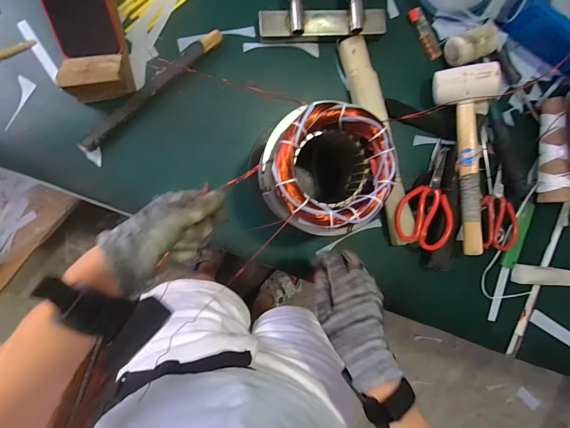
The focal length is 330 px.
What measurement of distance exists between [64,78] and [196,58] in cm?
17.8

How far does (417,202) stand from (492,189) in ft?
0.45

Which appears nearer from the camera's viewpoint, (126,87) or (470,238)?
(126,87)

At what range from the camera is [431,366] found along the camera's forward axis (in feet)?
4.61

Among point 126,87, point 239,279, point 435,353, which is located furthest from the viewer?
point 435,353

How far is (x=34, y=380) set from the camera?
253mm

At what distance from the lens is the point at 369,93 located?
51.0cm

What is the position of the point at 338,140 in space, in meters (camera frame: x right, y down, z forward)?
(0.079, -0.109, 0.488)

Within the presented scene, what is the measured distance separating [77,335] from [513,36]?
2.395 ft

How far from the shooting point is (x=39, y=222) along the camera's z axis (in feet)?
2.68

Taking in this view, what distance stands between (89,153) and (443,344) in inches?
57.13

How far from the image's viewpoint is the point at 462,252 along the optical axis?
0.53 m

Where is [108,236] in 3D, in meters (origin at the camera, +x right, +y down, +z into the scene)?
(-0.155, 0.020, 0.288)

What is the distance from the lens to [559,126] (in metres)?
0.52

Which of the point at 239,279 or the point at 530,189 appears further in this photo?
the point at 239,279

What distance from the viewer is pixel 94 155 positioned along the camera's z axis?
0.49 m

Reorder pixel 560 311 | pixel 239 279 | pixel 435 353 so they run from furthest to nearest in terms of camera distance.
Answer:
1. pixel 435 353
2. pixel 239 279
3. pixel 560 311

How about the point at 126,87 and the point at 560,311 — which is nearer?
the point at 126,87

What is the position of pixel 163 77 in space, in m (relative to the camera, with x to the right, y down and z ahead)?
(-0.181, -0.203, 0.489)

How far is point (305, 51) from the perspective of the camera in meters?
0.53

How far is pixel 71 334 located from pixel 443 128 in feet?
1.87

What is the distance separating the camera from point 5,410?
24.0cm

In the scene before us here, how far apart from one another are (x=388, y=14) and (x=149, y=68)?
393 millimetres
